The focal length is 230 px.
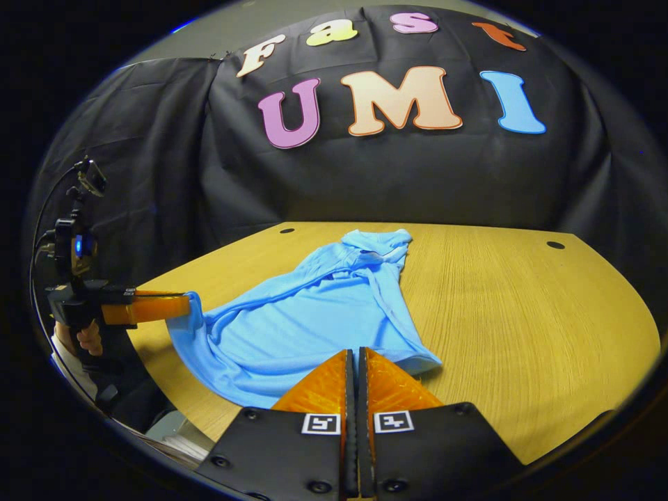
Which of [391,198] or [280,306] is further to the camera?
[391,198]

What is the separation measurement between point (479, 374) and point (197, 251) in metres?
1.14

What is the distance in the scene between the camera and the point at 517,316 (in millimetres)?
204

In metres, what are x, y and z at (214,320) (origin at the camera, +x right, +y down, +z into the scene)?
(-0.190, 0.121, 0.295)

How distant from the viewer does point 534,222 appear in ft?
1.58

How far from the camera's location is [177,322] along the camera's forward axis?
0.22m

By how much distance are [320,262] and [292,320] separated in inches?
5.68

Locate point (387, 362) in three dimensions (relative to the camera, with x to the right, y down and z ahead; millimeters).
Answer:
(30, 75, 114)

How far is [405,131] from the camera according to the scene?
22.40 inches

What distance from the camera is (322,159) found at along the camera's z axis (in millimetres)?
728

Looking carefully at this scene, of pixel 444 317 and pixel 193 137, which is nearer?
pixel 444 317

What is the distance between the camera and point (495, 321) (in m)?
0.21

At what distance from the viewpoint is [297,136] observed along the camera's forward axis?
0.71 m

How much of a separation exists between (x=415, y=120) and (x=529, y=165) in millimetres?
390

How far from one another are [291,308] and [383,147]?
602mm

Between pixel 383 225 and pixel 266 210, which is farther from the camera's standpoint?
pixel 266 210

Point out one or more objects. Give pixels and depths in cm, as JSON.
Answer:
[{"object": "light blue shirt", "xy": [306, 313], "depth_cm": 30.3}, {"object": "table", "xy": [536, 320], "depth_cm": 18.3}]

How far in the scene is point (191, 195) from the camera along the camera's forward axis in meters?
0.87
